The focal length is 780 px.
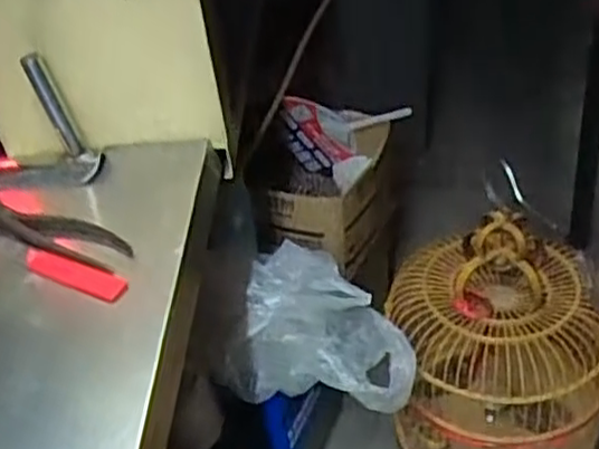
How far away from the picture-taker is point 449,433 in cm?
115.0

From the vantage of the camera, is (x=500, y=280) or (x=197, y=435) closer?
(x=197, y=435)

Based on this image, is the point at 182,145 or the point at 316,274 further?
the point at 316,274

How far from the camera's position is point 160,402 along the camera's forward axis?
55.4 centimetres

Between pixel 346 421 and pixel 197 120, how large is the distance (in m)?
0.801

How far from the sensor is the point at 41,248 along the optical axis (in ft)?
2.295

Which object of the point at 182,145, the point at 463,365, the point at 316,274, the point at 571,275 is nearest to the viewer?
the point at 182,145

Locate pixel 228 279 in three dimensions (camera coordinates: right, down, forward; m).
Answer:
(-0.086, 0.067, 0.939)

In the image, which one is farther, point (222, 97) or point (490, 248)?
point (490, 248)

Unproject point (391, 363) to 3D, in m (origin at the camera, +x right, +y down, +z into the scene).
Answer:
(0.123, 0.185, 1.030)

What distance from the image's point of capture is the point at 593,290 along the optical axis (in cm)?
110.1

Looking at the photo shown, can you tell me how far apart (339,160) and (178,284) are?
0.912 meters

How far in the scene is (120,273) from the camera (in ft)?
2.192

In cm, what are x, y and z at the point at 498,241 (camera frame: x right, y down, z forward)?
(29.9, 2.6, 115.8)

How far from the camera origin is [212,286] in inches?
36.32

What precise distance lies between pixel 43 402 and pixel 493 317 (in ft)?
2.324

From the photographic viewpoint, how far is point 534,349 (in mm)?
1107

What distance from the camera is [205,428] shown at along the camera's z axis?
1.059 metres

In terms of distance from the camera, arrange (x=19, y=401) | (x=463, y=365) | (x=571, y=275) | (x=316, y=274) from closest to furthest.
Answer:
1. (x=19, y=401)
2. (x=316, y=274)
3. (x=571, y=275)
4. (x=463, y=365)

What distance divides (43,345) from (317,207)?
67.9 cm

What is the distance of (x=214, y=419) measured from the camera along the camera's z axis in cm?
105.8

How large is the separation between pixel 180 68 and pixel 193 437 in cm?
54.2

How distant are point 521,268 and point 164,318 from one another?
2.175 feet
